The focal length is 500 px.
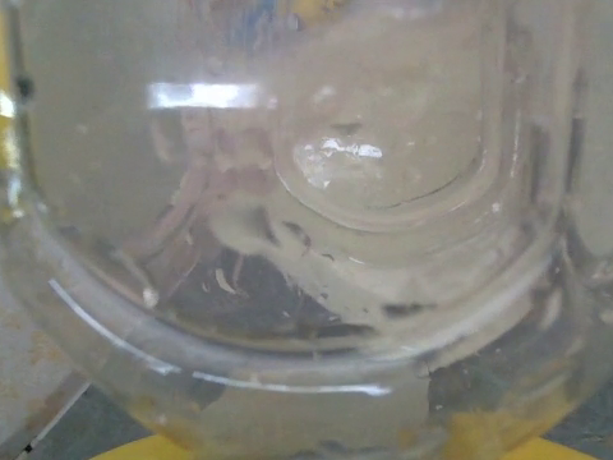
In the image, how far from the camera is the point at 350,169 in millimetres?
368

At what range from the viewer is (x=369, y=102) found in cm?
36.9

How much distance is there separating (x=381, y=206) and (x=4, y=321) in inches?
20.49

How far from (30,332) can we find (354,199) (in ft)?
1.669

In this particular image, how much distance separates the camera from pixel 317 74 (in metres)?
0.373

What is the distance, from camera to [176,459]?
0.238 feet

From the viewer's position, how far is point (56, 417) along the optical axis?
0.633 metres

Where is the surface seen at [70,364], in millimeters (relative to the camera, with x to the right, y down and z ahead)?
(-320, 185, 701)

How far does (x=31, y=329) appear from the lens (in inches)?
25.98

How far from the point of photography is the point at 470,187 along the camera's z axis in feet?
1.266

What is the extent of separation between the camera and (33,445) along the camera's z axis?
635 millimetres

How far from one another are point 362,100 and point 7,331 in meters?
0.539

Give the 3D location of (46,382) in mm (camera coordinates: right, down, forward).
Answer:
(-345, 204, 685)

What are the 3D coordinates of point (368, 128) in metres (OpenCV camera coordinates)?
(0.046, -0.075, 0.369)

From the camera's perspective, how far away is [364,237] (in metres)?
0.358
